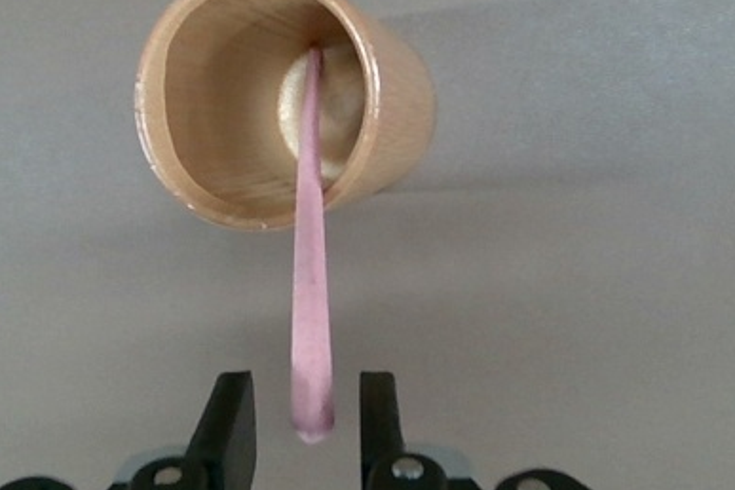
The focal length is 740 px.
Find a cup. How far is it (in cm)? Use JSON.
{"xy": [226, 48], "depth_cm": 29.0}
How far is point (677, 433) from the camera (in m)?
0.325
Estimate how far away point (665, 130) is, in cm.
32.2
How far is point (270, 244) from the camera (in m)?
0.364
